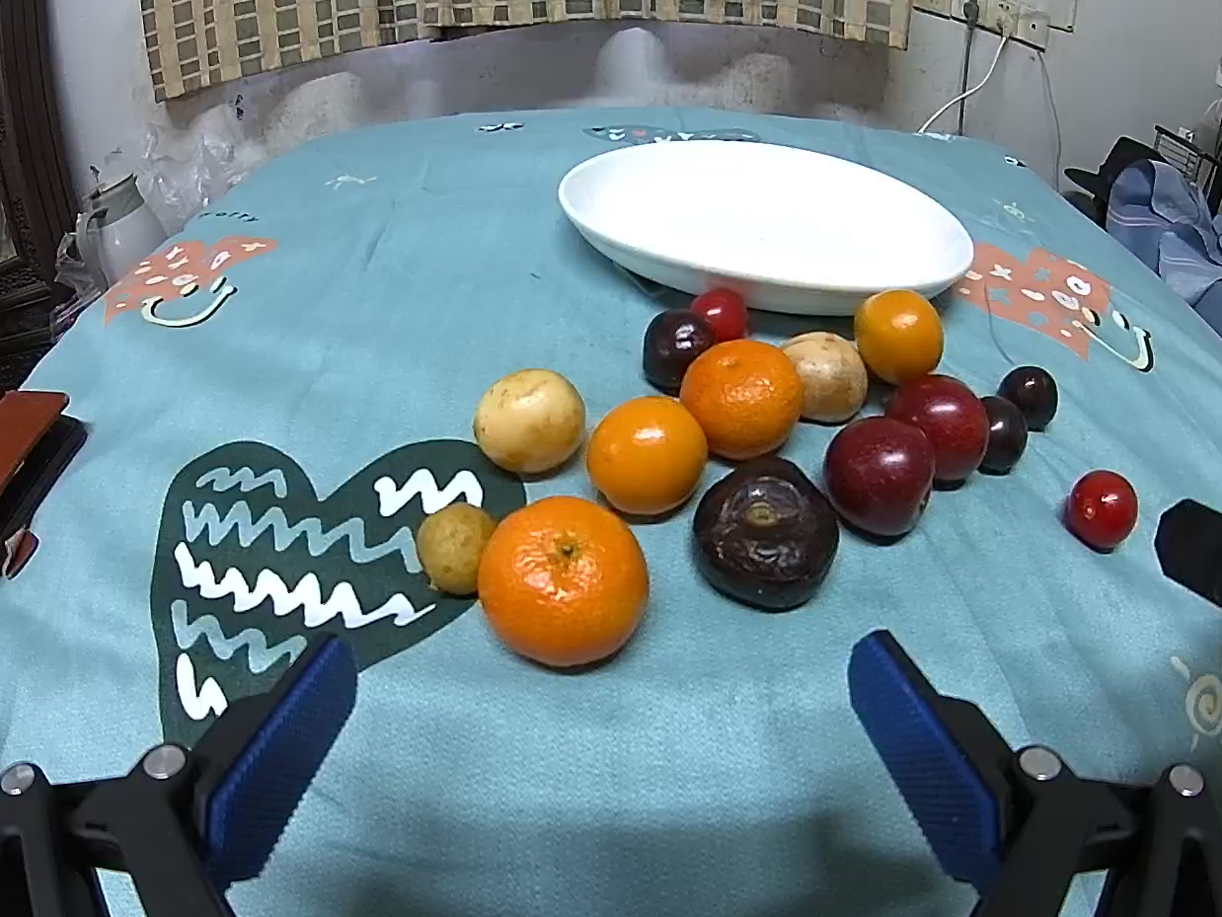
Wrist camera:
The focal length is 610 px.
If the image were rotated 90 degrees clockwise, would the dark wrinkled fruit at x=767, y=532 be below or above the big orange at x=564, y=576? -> below
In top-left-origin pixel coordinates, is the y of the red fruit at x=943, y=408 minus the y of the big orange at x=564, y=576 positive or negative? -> negative
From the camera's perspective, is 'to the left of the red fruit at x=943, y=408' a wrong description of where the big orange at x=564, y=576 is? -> no
